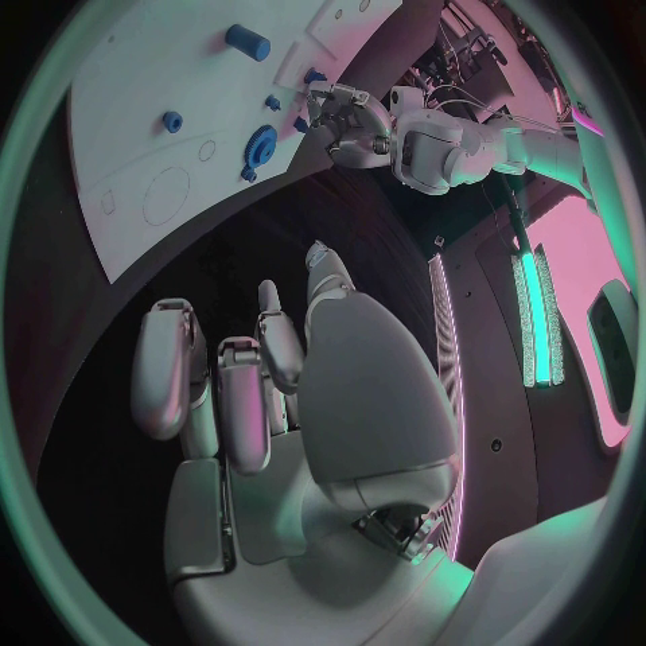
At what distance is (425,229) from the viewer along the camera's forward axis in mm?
2121

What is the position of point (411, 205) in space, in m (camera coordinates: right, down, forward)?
(1.234, -1.253, 2.040)

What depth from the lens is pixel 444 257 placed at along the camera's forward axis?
2.036 m

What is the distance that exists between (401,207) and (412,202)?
0.533 ft

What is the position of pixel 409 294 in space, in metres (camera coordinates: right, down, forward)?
(0.790, -0.198, 1.446)

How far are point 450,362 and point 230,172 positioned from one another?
178.6cm

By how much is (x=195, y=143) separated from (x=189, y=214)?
0.311 ft

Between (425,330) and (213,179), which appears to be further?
(425,330)

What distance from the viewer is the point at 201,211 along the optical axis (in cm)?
22.5

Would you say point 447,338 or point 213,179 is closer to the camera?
point 213,179

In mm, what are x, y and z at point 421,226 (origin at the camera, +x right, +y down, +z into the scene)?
(1427, -1060, 2133)

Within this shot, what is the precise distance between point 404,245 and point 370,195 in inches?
22.35

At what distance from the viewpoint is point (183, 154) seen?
0.424 ft

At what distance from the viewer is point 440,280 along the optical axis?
1.940 metres

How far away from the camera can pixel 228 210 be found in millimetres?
315

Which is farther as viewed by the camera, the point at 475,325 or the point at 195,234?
the point at 475,325

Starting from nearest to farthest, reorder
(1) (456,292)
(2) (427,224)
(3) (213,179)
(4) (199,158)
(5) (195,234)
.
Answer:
1. (4) (199,158)
2. (3) (213,179)
3. (5) (195,234)
4. (1) (456,292)
5. (2) (427,224)

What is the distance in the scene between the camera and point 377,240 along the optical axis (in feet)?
4.428

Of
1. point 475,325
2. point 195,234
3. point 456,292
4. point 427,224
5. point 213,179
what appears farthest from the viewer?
point 427,224

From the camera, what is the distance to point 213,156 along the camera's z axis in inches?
6.74

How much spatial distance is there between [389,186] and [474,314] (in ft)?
5.385

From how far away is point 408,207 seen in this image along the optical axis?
2082mm

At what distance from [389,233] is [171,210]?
5.856 feet
